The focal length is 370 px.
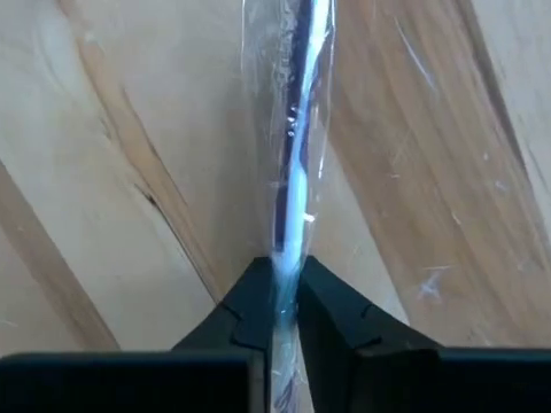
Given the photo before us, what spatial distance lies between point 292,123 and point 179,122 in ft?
0.093

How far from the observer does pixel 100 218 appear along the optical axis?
0.331ft

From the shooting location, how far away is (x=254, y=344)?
0.192 ft

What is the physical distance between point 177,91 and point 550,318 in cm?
11.5

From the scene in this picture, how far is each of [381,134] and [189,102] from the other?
0.048m

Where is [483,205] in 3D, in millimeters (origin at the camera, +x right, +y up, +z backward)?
(52, 0, -96)

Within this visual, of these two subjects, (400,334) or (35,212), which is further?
(35,212)

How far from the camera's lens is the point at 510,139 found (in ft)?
0.301

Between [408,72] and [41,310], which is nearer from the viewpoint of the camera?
[408,72]

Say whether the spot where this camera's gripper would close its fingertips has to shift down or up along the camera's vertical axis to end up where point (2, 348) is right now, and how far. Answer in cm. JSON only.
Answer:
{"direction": "down", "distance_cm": 2.8}

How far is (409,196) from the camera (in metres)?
0.096

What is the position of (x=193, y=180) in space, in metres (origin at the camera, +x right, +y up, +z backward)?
(-0.022, 0.007, -0.097)

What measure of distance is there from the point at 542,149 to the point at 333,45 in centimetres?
5.6

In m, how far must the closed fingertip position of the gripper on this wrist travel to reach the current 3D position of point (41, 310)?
0.077

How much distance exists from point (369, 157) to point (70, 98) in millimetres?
78

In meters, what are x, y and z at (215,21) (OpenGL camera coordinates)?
(-0.014, 0.044, -0.086)

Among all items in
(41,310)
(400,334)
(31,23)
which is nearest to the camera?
(400,334)

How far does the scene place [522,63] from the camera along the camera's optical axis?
0.087m

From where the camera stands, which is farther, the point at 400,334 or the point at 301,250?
the point at 301,250

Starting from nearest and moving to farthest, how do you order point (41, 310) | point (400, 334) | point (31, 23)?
point (400, 334) < point (31, 23) < point (41, 310)

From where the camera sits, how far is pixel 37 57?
9.0cm

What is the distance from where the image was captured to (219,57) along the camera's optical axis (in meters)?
0.089

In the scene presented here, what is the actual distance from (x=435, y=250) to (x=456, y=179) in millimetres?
19

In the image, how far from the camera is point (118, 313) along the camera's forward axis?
0.357 ft

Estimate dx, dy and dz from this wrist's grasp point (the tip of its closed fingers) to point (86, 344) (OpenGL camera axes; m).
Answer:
(-0.063, -0.025, -0.003)

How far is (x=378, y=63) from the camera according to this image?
88mm

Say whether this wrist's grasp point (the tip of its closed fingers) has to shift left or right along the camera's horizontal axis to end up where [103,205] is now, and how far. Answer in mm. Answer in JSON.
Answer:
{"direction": "left", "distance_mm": 51}
